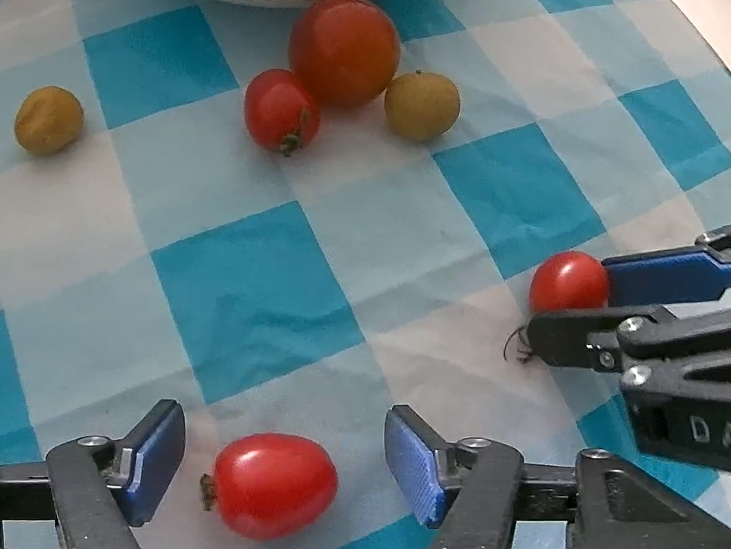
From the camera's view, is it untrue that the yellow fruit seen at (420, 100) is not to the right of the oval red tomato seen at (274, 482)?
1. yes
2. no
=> 1
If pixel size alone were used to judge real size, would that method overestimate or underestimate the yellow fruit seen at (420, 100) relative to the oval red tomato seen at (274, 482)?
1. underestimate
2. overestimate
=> 1
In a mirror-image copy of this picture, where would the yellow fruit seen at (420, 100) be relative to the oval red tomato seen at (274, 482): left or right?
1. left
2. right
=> 1
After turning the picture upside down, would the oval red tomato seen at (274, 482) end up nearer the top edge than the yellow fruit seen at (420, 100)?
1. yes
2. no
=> 1
